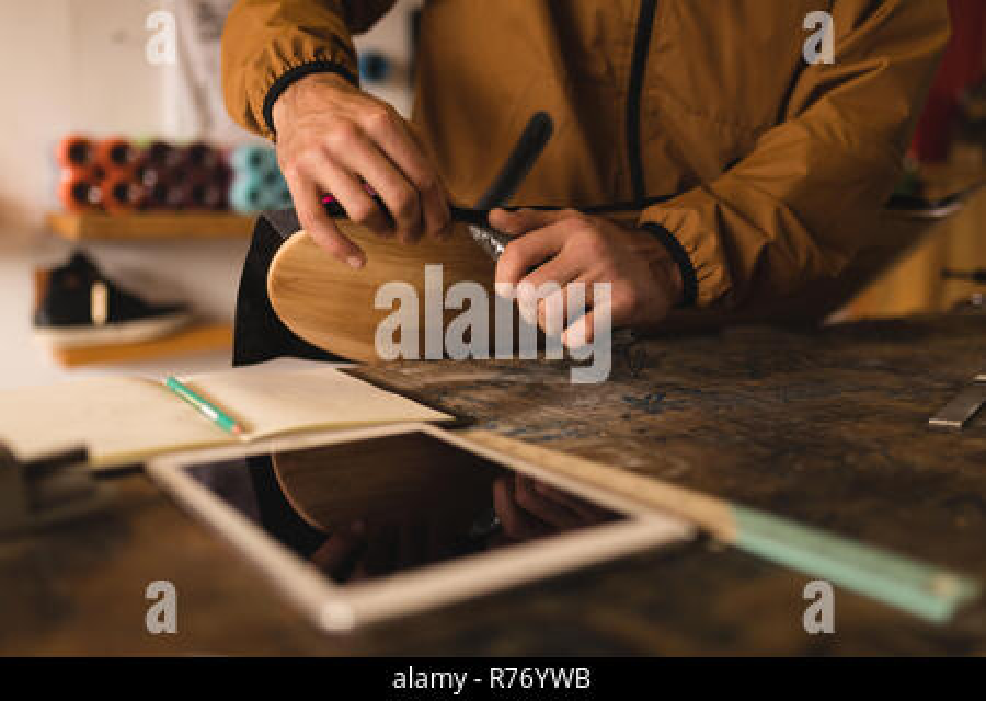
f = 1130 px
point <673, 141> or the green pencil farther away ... Point <673, 141>.
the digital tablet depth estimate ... 22.4 inches.
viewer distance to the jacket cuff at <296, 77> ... 35.9 inches.
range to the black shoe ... 64.3 inches.
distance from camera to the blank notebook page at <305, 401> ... 29.2 inches.
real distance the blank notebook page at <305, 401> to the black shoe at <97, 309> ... 39.5 inches.
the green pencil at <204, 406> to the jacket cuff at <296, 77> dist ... 12.8 inches.
